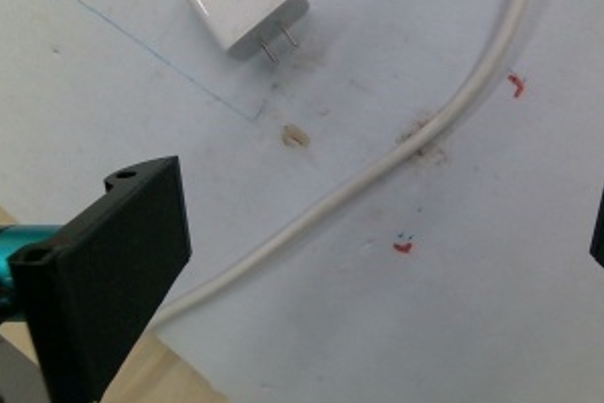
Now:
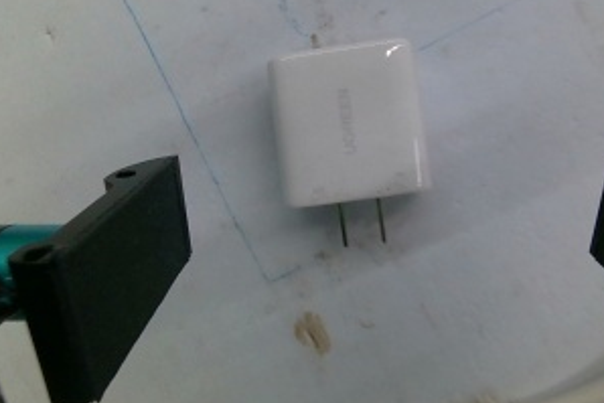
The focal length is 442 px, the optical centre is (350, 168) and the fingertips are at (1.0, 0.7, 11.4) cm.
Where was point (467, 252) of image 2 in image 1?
[361, 31]
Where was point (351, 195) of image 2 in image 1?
[254, 21]
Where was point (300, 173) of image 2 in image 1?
[220, 27]
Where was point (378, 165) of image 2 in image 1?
out of view
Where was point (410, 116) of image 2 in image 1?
out of view
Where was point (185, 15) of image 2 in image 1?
out of view
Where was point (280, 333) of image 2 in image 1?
[275, 148]
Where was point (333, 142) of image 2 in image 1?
out of view
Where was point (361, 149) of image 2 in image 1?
out of view
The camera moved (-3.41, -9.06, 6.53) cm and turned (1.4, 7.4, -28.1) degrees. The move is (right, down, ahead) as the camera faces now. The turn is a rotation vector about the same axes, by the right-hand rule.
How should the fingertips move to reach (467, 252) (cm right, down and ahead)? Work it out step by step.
Match in image 1: (361, 31)
Lens distortion: small
With the camera's turn undone = (361, 31) rotated by (-1.4, -7.4, 28.1) degrees = (366, 50)
Disparity in y = 50 − 252 = -202 px
Pixels from centre = 50 − 168 = -118 px
Depth = (focal length × move down − pixels from centre × move ahead) / disparity = (442 × (-9.06) − (-118) × 6.53) / (-202) = (-4004.52 − (-770.54)) / (-202) = -3233.98 / (-202) = 16.0 cm
Right of the camera = (x − centre x) × depth / focal length = (467 − 350) × 16.0 / 442 = 4.2 cm
Down from the camera = (y − centre y) × depth / focal length = (252 − 168) × 16.0 / 442 = 3.0 cm
Offset = (right, down, depth) − fingertips = (4.2, 3.0, 16.0) − (1.0, 0.7, 11.4) = (3.2, 2.3, 4.6) cm
Is that point where the fingertips would close? no
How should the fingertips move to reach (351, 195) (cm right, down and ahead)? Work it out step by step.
Match in image 1: (254, 21)
Lens distortion: small
With the camera's turn undone = (254, 21) rotated by (-1.4, -7.4, 28.1) degrees = (276, -13)
Disparity in y = -13 − 195 = -208 px
Pixels from centre = -13 − 168 = -181 px
Depth = (focal length × move down − pixels from centre × move ahead) / disparity = (442 × (-9.06) − (-181) × 6.53) / (-208) = (-4004.52 − (-1181.93)) / (-208) = -2822.59 / (-208) = 13.6 cm
Right of the camera = (x − centre x) × depth / focal length = (351 − 350) × 13.6 / 442 = 0.0 cm
Down from the camera = (y − centre y) × depth / focal length = (195 − 168) × 13.6 / 442 = 0.8 cm
Offset = (right, down, depth) − fingertips = (0.0, 0.8, 13.6) − (1.0, 0.7, 11.4) = (-1.0, 0.1, 2.2) cm
Is that point where the fingertips would close? no
